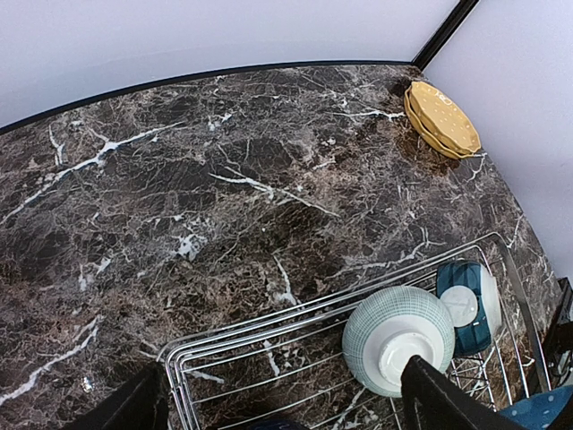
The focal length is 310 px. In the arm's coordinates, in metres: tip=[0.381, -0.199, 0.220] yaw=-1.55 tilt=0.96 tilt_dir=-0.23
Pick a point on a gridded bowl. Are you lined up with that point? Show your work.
Gridded bowl: pixel (400, 322)
Where the gripper would land if lowered vertically: (214, 372)
Gap right in the image: about 0.136 m
Gap up in the image: about 0.035 m
Image right, in the arm's axes = (cos(yaw), sin(yaw)) = (cos(-1.55), sin(-1.55)) = (0.021, -1.000)
Image up, in the arm's axes = (-sin(yaw), cos(yaw)) = (1.000, 0.021)
Move = gap right * image right + gap up * image up = 0.136 * (0.021, -1.000) + 0.035 * (1.000, 0.021) = (0.038, -0.135) m
New position = tip + move = (0.381, -0.199) + (0.038, -0.135) = (0.419, -0.334) m
Distance to move = sqrt(0.038^2 + (-0.135)^2) = 0.140 m
Lined up (within 0.02 m)? 0.140 >= 0.02, so no
